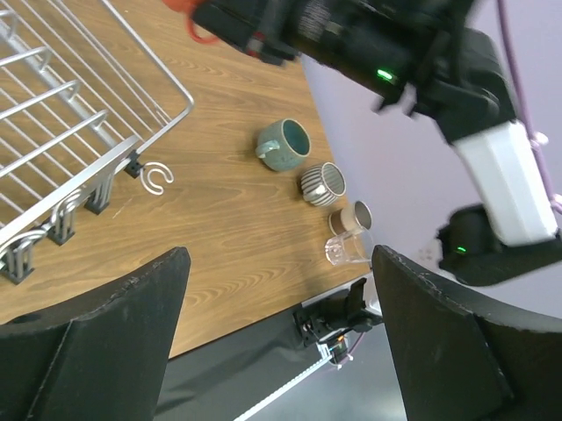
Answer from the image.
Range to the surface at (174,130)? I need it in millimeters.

615 mm

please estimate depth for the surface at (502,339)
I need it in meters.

0.062 m

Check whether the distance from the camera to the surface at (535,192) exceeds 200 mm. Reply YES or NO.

YES

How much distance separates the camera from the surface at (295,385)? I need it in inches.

24.6 in

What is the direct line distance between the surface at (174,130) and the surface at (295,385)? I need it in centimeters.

51.4 cm

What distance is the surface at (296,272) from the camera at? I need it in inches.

28.7 in

